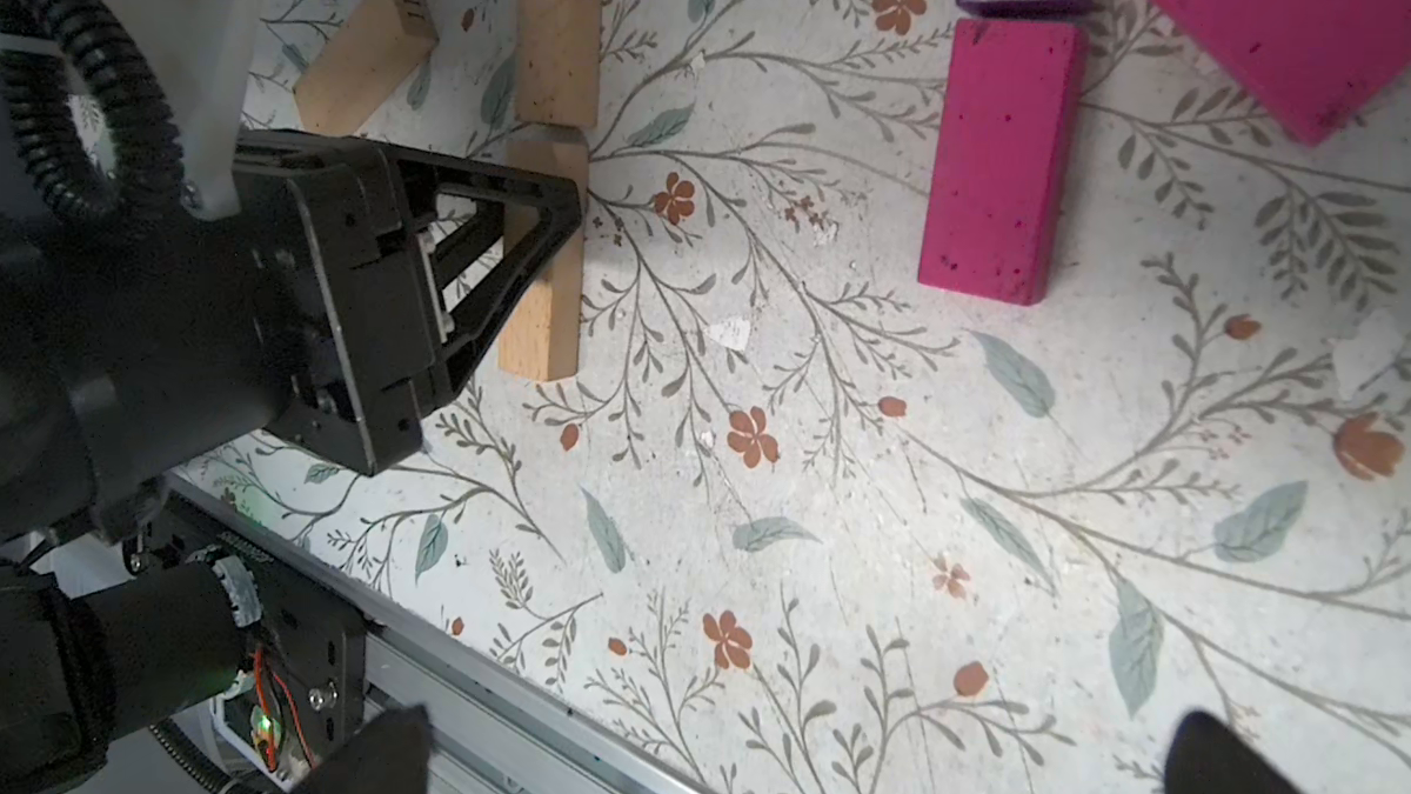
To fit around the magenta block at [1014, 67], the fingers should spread 2.9 centimeters.
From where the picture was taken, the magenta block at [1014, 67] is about 18.2 centimeters away.
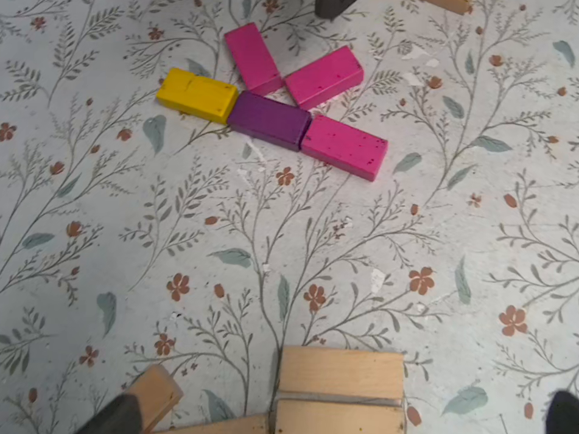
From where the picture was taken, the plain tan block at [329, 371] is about 25.0 centimeters away.
